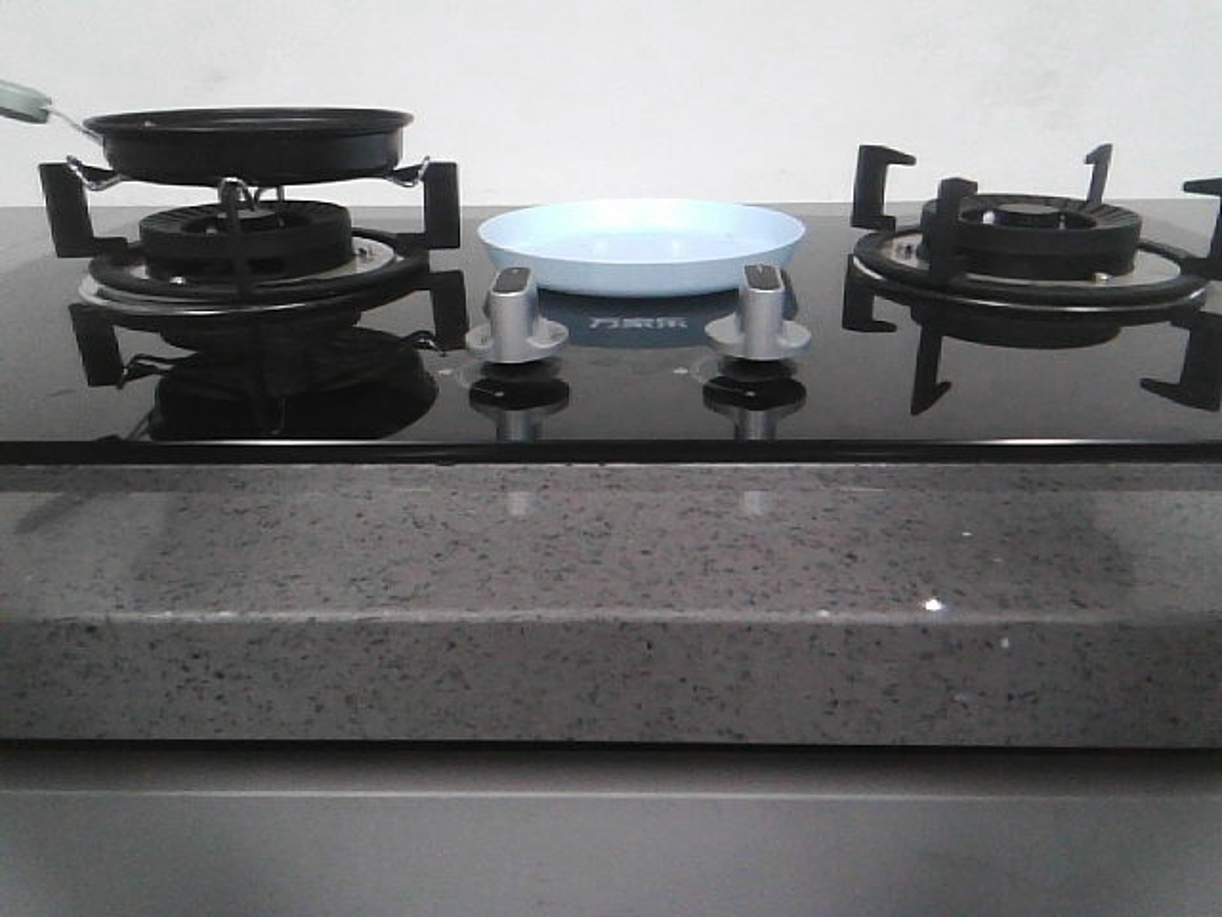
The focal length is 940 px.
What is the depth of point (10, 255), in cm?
81.6
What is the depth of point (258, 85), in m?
0.76
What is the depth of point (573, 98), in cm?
75.9
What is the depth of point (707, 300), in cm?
47.0
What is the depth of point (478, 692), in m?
0.24
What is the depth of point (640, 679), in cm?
24.1
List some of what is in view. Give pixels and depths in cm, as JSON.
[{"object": "black glass gas cooktop", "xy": [636, 381], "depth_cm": 84.8}]
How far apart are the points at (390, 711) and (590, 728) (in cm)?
5.3
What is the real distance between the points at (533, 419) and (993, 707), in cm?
19.5
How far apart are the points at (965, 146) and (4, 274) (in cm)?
82.4
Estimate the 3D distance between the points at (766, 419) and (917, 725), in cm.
14.4
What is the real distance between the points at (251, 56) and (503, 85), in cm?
20.3
